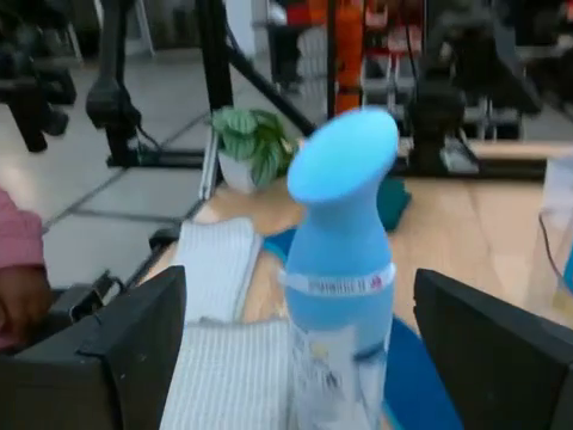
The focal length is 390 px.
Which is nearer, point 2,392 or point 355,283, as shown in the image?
point 2,392

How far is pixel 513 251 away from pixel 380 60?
1971mm

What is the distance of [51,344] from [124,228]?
2.376 metres

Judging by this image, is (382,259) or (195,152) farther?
(195,152)

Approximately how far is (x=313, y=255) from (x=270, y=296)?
0.268 meters

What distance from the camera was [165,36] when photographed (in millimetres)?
5316

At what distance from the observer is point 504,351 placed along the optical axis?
2.90 inches

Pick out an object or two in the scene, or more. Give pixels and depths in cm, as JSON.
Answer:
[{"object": "bottle", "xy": [342, 239], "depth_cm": 18.0}]

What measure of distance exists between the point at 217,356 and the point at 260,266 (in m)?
0.161

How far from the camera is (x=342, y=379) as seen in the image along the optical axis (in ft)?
0.693

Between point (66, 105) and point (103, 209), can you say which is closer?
point (66, 105)

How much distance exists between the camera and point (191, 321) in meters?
0.379

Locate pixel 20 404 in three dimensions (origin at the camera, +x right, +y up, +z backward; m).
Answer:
(-0.030, -0.021, -0.041)

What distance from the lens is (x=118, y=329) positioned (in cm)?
6.6

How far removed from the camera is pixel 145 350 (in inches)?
2.96

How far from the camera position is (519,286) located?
0.437m

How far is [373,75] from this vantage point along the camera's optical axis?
227.5cm

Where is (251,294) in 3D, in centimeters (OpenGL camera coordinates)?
(-4.2, -9.2, -44.7)
